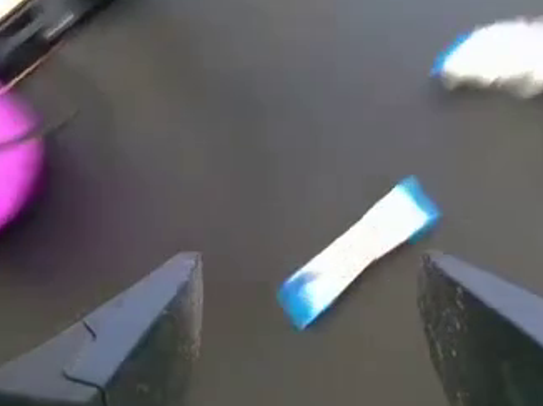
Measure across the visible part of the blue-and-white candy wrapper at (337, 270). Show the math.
Actual size ≈ 11.5 cm
Endpoints: (289, 313), (425, 196)
Size in pixels = √((425 − 289)² + (313 − 196)²) = 179 px
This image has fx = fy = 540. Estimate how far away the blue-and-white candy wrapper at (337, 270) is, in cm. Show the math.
Depth = focal length × actual size / size in pixels = 540 × 11.5 / 179 = 34.7 cm
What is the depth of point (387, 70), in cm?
39.0
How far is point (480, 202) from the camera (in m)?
0.329
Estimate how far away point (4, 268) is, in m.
0.455
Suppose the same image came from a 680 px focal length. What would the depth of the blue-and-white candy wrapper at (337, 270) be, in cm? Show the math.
Depth = focal length × actual size / size in pixels = 680 × 11.5 / 179 = 43.7 cm
